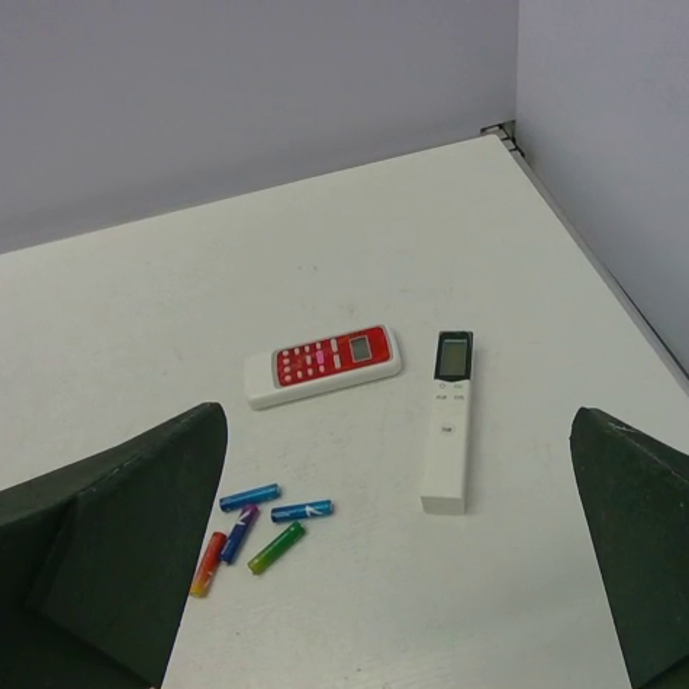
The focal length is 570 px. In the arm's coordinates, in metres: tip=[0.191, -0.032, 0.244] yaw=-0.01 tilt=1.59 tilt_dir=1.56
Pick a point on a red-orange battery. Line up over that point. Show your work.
Red-orange battery: at (218, 537)
Where the gripper would land: (458, 654)
Error right in the picture ≈ -0.163 m
Error up in the picture ≈ 0.076 m
Picture right, in the arm's axes = (cos(yaw), sin(yaw)) = (cos(-0.01), sin(-0.01)) = (1.000, -0.010)
Picture up, in the arm's axes = (-sin(yaw), cos(yaw)) = (0.010, 1.000)
Move = error right · picture right + error up · picture up = -0.163 · (1.000, -0.010) + 0.076 · (0.010, 1.000) = (-0.162, 0.078) m
Target = tip + move = (0.191, -0.032) + (-0.162, 0.078) = (0.029, 0.046) m
Length of the move = √((-0.162)² + 0.078²) = 0.180 m
Lined up already (within 0.02 m)? 0.180 ≥ 0.02, so no
